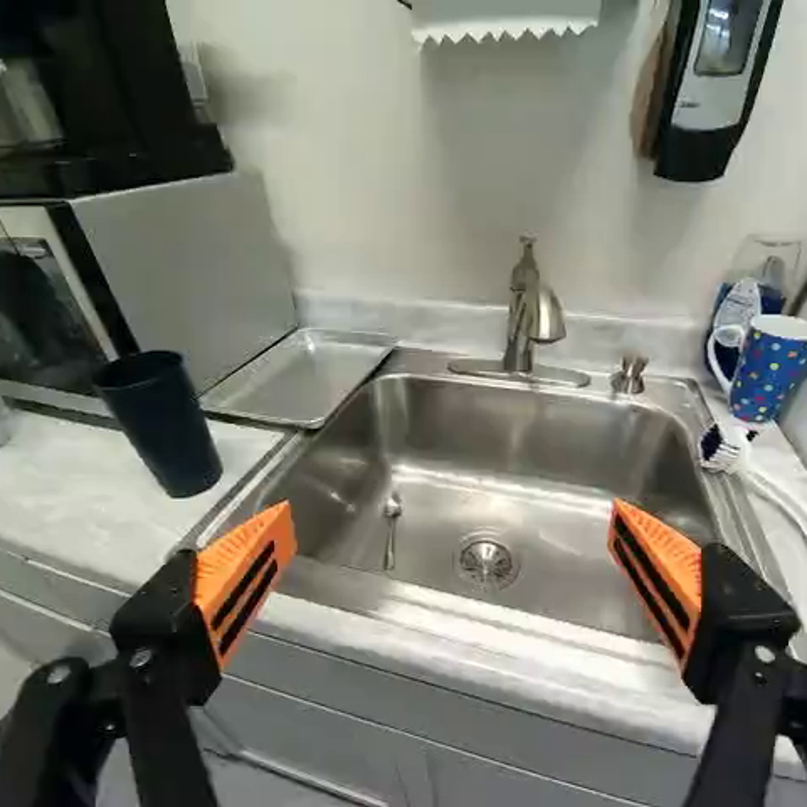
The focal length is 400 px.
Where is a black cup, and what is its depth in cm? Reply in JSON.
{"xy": [147, 387], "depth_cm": 41.2}
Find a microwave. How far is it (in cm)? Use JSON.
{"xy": [59, 286], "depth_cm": 47.2}
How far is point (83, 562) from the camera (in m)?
0.44
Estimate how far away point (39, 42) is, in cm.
46.6
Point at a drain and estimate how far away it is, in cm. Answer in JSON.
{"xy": [486, 562], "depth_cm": 67.5}
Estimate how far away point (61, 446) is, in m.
0.59
